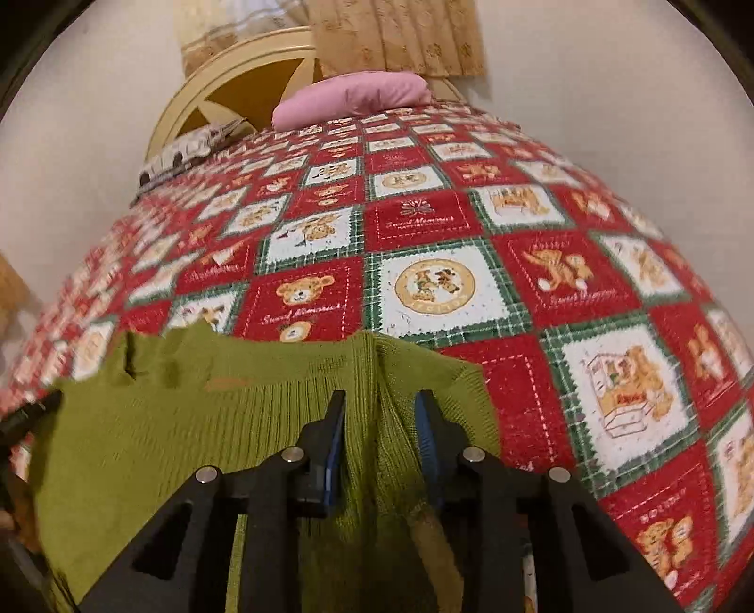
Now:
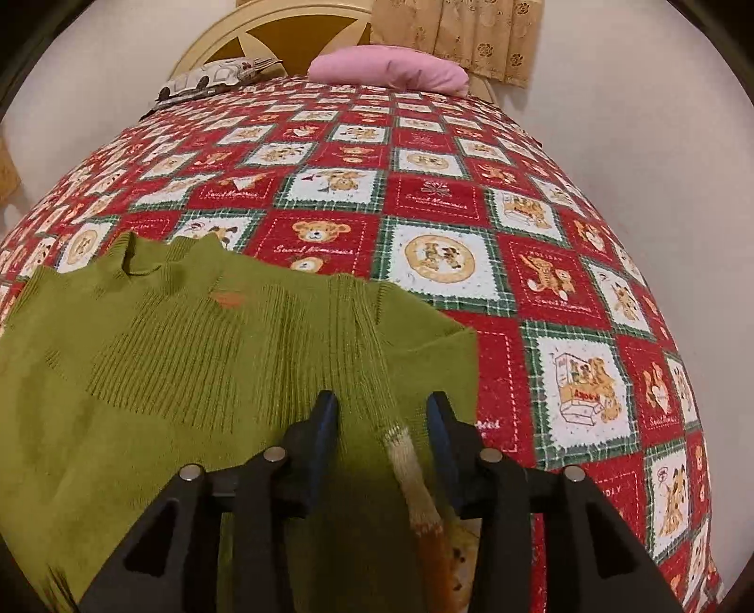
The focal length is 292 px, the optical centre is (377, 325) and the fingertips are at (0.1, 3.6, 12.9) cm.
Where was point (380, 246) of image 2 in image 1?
[368, 290]
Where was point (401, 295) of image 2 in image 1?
[397, 345]
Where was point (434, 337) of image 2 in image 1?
[440, 387]
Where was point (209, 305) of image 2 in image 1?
[207, 396]
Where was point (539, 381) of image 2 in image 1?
[573, 399]
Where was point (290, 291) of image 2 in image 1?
[282, 367]
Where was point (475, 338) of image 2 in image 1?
[490, 370]
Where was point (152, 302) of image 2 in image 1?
[156, 401]
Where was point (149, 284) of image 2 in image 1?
[150, 381]
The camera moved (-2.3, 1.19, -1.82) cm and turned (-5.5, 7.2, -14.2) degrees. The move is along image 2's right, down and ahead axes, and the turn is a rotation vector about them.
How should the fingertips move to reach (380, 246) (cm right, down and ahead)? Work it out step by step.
Match in image 1: (368, 290)
Lens distortion: small
Without the rotation = (368, 290) rotated by (5.5, -7.2, 14.2) degrees = (344, 255)
Parallax in x = 344 - 380 = -36 px
Pixels from centre = 344 - 377 = -33 px
Depth = (focal length · move right - pixels from centre · move ahead) / parallax = (292 · (-2.3) - (-33) · (-1.82)) / (-36) = (-671.6 - 60.06) / (-36) = -731.66 / (-36) = 20.3 cm
Right of the camera ≈ 0.2 cm
Down from the camera ≈ -5.7 cm
From the fingertips = (right, down, depth) - fingertips = (0.2, -5.7, 20.3) - (0.1, 3.6, 12.9) = (0.1, -9.3, 7.4) cm
Between the fingers? no
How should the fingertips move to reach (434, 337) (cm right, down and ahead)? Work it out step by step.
Match in image 1: (440, 387)
Lens distortion: small
Without the rotation = (440, 387) rotated by (5.5, -7.2, 14.2) degrees = (389, 366)
Parallax in x = 389 - 434 = -45 px
Pixels from centre = 389 - 377 = 12 px
Depth = (focal length · move right - pixels from centre · move ahead) / parallax = (292 · (-2.3) - 12 · (-1.82)) / (-45) = (-671.6 - (-21.84)) / (-45) = -649.76 / (-45) = 14.4 cm
Right of the camera = (x - centre x) · depth / focal length = (434 - 377) · 14.4 / 292 = 2.8 cm
Down from the camera = (y - centre y) · depth / focal length = (337 - 325) · 14.4 / 292 = 0.6 cm
From the fingertips = (right, down, depth) - fingertips = (2.8, 0.6, 14.4) - (0.1, 3.6, 12.9) = (2.7, -3.0, 1.5) cm
Between the fingers? no
